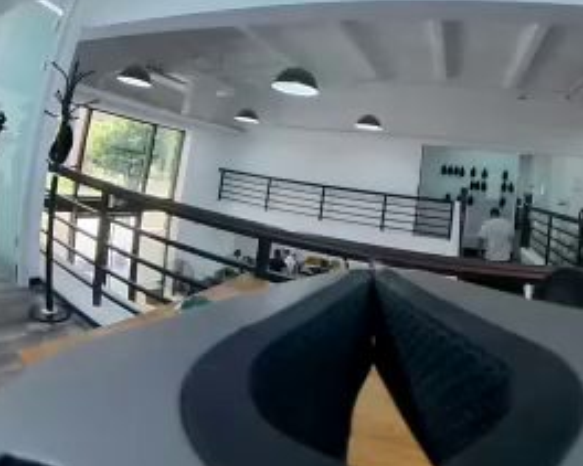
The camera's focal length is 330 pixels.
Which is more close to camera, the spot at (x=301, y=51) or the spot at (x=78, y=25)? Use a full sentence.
From the camera's viewpoint, the closer of the spot at (x=301, y=51) and the spot at (x=78, y=25) is the spot at (x=78, y=25).
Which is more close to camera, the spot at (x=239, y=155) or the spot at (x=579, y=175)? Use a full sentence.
From the camera's viewpoint, the closer of the spot at (x=239, y=155) and the spot at (x=579, y=175) is the spot at (x=579, y=175).
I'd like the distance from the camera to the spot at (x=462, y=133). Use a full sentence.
From where the picture was taken, the spot at (x=462, y=133) is about 6.14 meters away.
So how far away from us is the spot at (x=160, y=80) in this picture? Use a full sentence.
By my estimate, the spot at (x=160, y=80) is 5.53 meters from the camera.
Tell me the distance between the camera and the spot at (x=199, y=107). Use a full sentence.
The picture puts the spot at (x=199, y=107) at a depth of 6.30 meters.
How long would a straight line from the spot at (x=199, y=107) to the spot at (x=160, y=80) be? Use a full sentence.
distance from the spot at (x=199, y=107) to the spot at (x=160, y=80) is roughly 0.98 meters
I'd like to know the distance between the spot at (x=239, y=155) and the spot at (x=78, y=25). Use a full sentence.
A straight line from the spot at (x=239, y=155) to the spot at (x=78, y=25) would be 6.55 meters long.
